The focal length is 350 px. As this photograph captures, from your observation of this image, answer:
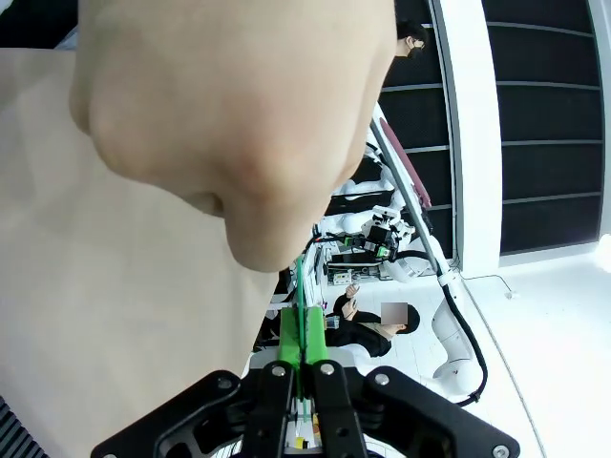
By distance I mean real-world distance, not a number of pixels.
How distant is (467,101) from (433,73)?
590 mm

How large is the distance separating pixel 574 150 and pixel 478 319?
9.884ft

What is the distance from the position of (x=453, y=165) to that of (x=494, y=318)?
209.8 cm

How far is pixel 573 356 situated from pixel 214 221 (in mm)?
3978

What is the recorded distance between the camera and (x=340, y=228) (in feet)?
6.620

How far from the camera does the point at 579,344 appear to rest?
2.867m

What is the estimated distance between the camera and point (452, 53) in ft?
12.004

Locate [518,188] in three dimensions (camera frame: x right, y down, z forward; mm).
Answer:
(3125, -669, 4368)

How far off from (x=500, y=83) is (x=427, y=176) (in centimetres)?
172.0

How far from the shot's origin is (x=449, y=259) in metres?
4.952

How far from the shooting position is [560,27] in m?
3.307

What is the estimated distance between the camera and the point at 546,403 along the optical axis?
2394mm

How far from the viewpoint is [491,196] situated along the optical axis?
4.263 m

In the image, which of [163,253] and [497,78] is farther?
[497,78]

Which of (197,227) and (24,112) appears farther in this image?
(197,227)

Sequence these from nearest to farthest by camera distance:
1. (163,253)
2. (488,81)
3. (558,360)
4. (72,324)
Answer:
(72,324) < (163,253) < (558,360) < (488,81)

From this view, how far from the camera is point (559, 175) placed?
164.31 inches

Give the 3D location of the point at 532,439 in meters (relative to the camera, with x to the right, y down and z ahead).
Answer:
(1.936, 1.750, 2.112)

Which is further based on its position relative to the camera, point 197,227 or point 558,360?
point 558,360

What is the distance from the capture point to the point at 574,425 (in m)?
2.046

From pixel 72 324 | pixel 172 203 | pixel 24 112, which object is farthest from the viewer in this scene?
pixel 172 203

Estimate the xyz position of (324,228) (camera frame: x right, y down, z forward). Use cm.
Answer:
(11.2, -3.3, 202.6)

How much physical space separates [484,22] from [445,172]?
2182mm
